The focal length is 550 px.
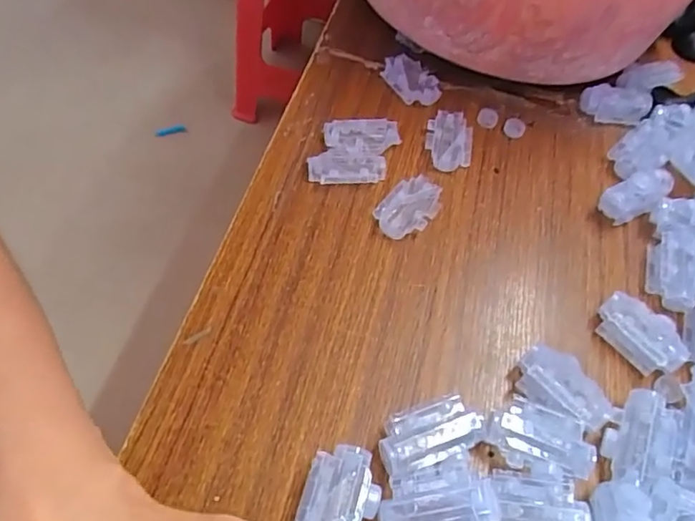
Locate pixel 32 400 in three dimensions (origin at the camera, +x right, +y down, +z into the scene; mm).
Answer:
(-141, 63, 256)

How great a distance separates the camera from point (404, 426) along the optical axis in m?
0.350

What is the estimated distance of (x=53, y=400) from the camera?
26.2 cm

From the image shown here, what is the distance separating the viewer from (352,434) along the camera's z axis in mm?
375

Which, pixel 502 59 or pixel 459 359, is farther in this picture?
pixel 502 59

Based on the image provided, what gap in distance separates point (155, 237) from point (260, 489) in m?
1.301

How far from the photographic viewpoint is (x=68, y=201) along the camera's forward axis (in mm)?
1543

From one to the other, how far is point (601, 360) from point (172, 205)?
132.9cm

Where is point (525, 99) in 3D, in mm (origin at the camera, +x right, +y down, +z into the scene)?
(186, -168, 562)

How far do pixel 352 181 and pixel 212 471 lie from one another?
0.257 m

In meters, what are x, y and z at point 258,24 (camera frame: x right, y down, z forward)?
(-0.203, -0.542, 1.273)

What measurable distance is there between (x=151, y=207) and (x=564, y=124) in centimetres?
125.5

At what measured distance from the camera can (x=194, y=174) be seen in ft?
4.960

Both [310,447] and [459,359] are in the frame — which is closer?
[310,447]

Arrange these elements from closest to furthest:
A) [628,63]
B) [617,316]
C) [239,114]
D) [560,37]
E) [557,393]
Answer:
[557,393] < [617,316] < [560,37] < [628,63] < [239,114]

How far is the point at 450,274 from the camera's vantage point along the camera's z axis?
446 millimetres

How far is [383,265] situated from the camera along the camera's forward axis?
44.7cm

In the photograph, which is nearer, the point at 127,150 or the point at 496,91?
the point at 496,91

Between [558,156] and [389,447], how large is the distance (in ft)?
1.106

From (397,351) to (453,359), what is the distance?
0.139 feet

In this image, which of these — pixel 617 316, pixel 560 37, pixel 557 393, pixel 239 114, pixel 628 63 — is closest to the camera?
pixel 557 393

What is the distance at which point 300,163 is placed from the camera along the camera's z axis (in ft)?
1.629

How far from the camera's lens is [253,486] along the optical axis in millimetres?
353
